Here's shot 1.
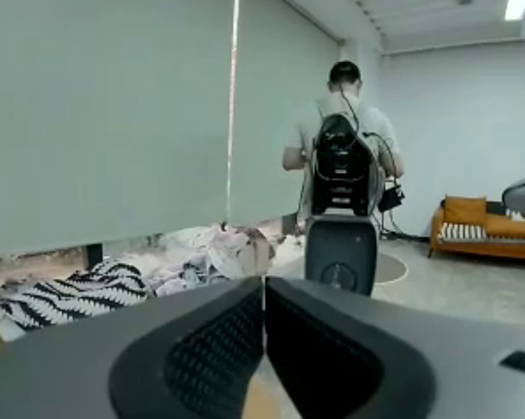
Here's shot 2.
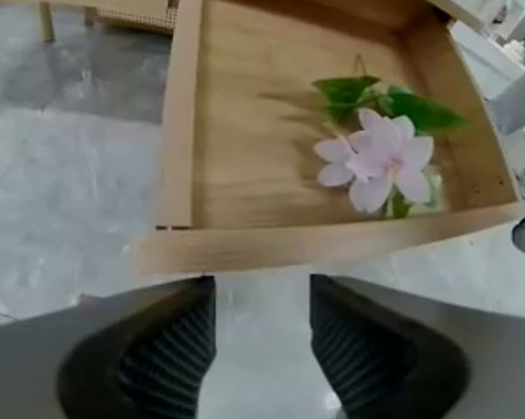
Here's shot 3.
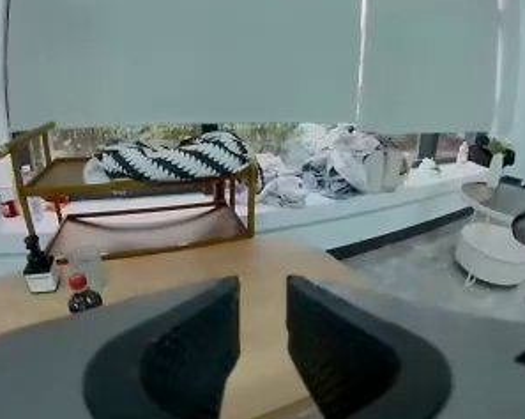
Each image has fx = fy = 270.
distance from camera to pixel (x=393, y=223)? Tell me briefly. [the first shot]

Close to 363 cm.

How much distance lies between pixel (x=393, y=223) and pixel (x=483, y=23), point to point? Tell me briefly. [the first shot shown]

Best guess: 286 cm.

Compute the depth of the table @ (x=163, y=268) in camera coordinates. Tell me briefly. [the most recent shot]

About 71 cm from the camera.

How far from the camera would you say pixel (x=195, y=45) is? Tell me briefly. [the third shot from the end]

Around 129 cm.

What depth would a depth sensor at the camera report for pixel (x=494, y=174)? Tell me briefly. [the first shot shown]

Roughly 267 cm from the viewpoint.

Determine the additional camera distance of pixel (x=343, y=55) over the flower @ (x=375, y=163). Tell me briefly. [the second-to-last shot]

8 cm, approximately.

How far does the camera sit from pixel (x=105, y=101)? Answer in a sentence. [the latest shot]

The depth is 94 cm.

